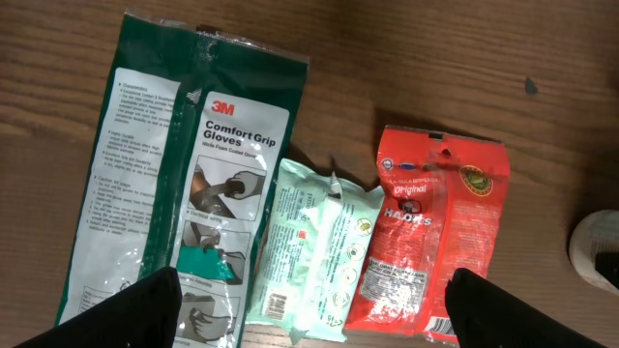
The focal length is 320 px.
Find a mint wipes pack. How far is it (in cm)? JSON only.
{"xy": [325, 211], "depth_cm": 22.3}
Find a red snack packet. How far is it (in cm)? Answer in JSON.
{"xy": [443, 170], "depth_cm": 23.3}
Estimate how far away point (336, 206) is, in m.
0.223
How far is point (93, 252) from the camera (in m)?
0.223
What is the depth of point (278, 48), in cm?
24.0
